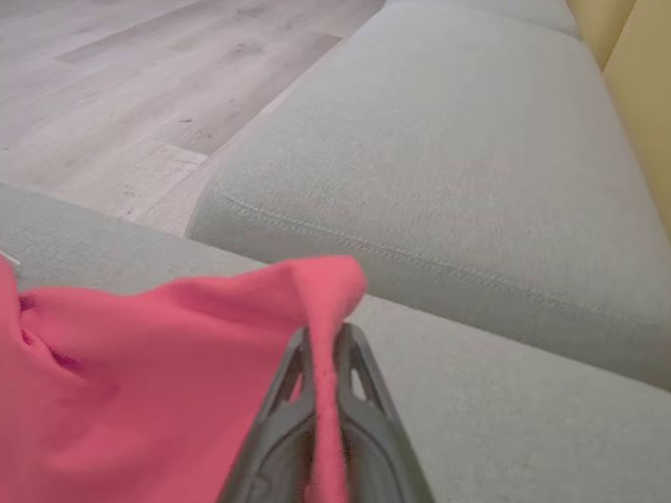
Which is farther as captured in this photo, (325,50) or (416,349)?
(325,50)

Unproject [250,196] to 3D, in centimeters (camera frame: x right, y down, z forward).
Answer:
(-9.1, -5.8, 51.8)

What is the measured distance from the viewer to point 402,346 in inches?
13.12

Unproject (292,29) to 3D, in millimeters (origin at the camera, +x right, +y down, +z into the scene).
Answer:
(-187, -950, 2165)

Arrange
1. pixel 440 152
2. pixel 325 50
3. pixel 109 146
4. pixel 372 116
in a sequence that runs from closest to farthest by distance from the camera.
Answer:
1. pixel 440 152
2. pixel 372 116
3. pixel 109 146
4. pixel 325 50

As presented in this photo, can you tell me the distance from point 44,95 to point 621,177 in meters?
1.449

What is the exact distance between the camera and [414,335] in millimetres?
348

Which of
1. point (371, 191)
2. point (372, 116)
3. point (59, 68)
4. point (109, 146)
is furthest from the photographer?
point (59, 68)

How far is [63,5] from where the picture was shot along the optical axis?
6.620ft

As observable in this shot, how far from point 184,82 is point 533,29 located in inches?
40.24

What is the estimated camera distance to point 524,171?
587mm

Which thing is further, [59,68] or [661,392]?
[59,68]

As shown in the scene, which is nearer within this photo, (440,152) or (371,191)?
(371,191)

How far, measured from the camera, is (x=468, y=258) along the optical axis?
1.579 feet

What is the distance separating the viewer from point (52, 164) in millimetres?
1111

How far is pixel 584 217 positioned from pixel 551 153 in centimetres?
12.8

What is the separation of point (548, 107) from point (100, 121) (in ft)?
3.606

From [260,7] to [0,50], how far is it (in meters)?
1.203

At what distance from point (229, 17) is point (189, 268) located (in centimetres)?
213.0

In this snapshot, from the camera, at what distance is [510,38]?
1.076 meters

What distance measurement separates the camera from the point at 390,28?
1.036 metres

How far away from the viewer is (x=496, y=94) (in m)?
0.764

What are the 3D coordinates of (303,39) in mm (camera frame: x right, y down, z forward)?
(-135, -871, 2075)
